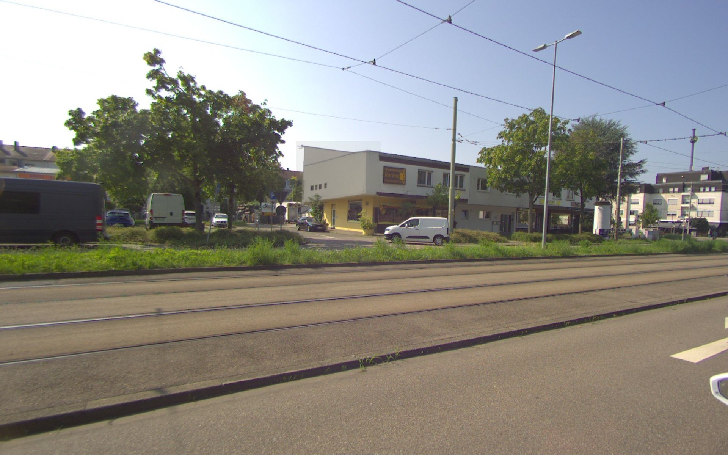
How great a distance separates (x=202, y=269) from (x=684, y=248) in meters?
29.8

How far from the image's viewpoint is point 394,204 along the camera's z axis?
36.4m

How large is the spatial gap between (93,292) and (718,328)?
33.7ft

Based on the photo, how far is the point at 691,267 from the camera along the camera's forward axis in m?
14.5

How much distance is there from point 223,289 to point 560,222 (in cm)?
5243

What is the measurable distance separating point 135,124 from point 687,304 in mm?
19661

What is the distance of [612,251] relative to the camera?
2010 cm

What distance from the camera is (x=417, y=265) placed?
11933 millimetres

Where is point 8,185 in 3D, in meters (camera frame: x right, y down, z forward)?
(-13.03, -1.55, 13.57)

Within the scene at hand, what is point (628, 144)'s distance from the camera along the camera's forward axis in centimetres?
5672

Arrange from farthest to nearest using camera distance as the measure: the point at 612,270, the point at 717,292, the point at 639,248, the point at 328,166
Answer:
1. the point at 328,166
2. the point at 639,248
3. the point at 612,270
4. the point at 717,292

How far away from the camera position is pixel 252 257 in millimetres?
10368

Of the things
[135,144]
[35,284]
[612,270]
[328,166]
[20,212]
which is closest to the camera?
[35,284]

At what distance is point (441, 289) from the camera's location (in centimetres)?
813

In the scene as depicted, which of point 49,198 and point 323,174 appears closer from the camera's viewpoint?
point 49,198

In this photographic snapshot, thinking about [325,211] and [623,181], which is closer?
[325,211]

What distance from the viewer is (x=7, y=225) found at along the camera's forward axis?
13458 mm

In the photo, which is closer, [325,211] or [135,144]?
[135,144]

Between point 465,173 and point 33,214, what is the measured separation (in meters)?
33.6

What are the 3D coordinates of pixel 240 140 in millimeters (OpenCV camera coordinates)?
(-7050, -4798, 20853)

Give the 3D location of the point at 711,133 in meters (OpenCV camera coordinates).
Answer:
(14.84, -4.02, 16.09)

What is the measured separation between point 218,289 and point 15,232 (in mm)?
11997

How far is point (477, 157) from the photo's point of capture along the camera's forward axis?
34.6 m
